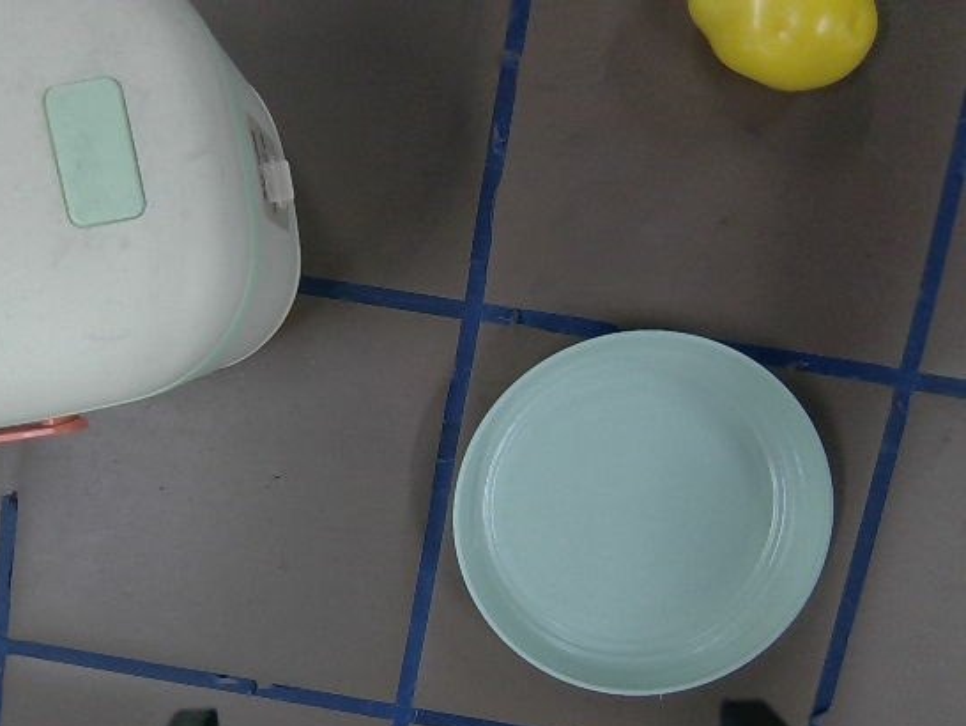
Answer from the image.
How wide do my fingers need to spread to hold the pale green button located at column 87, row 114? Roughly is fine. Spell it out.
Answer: One inch
